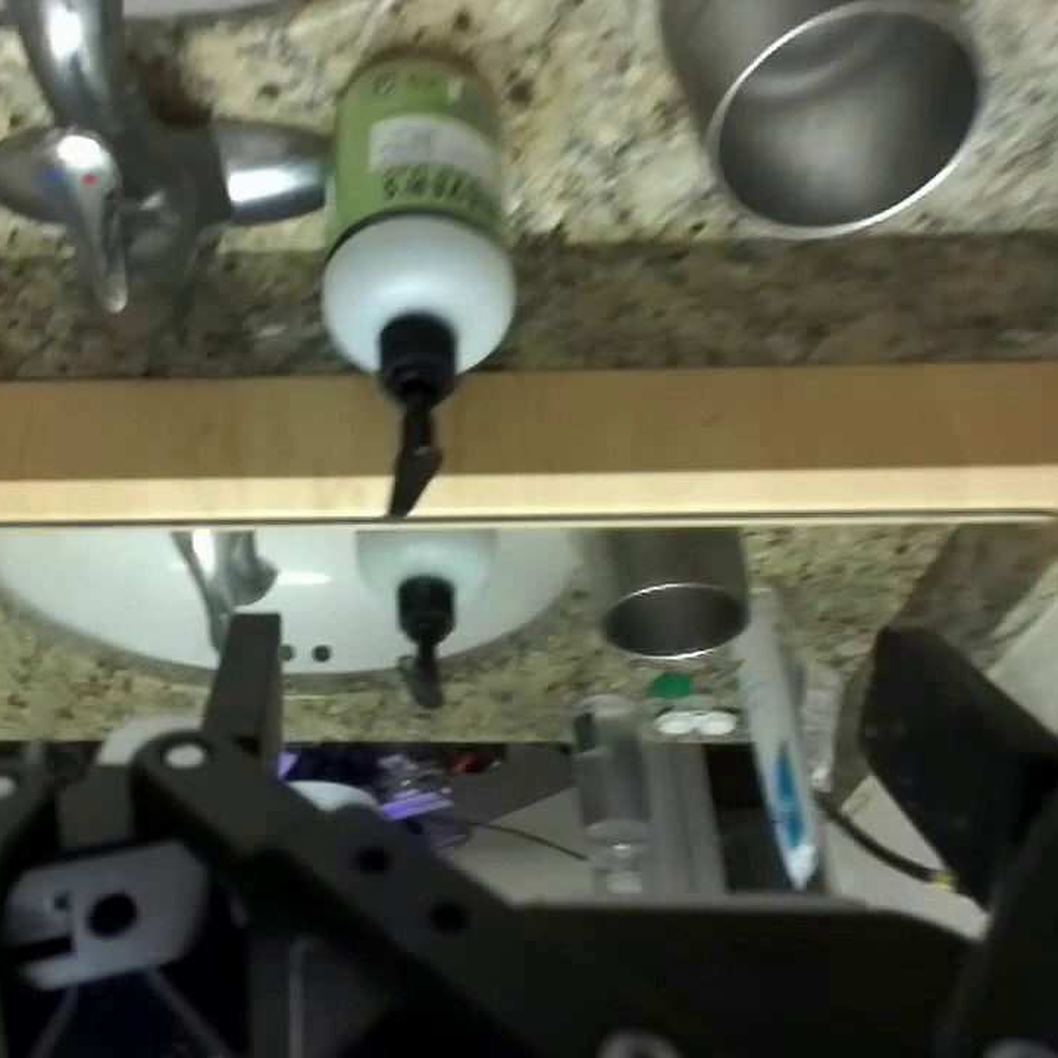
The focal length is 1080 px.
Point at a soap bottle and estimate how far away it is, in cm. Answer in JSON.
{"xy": [419, 222], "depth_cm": 35.9}
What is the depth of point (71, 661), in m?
0.79
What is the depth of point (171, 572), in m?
0.68
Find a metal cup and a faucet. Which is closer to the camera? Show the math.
Metal cup: pixel (848, 118), depth: about 40.9 cm
Faucet: pixel (90, 162), depth: about 32.8 cm
Compare the depths: 32.8 < 40.9
Closer: faucet
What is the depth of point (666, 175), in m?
0.47
